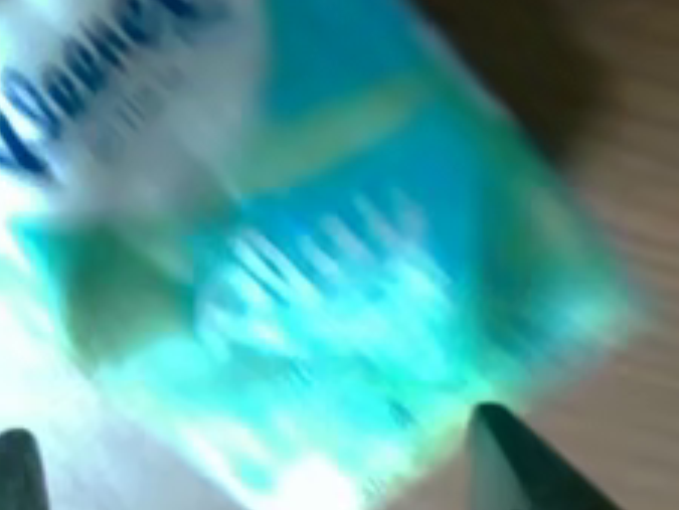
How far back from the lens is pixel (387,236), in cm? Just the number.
10.5
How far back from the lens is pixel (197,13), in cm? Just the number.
9.6
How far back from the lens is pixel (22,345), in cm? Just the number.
13.7
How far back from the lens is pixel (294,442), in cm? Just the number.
11.4
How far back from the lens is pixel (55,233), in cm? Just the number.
10.2
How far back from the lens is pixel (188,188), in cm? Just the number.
10.1
